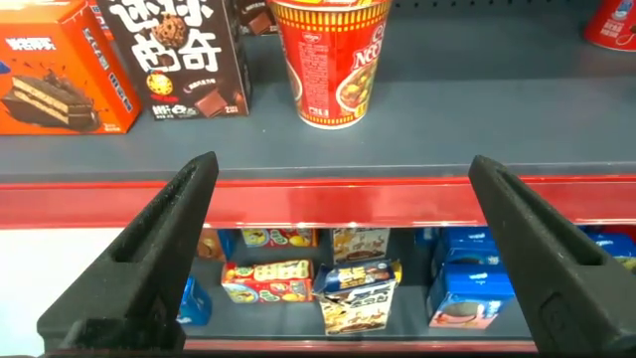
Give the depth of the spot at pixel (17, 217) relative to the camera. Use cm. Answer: Roughly 26.4 centimeters.
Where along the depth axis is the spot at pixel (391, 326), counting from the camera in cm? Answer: Maybe 57.5 centimeters.
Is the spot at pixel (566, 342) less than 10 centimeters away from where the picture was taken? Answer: Yep
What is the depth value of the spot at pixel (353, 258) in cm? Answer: That's 60.8 centimeters.
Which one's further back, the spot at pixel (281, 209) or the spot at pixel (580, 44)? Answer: The spot at pixel (580, 44), I'd say.
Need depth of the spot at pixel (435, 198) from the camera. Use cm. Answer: The camera is 24.8 centimeters from the spot at pixel (435, 198).
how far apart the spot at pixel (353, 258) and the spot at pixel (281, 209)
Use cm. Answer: Looks like 38.8 centimeters.
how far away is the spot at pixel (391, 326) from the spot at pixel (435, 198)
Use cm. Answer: That's roughly 40.6 centimeters.
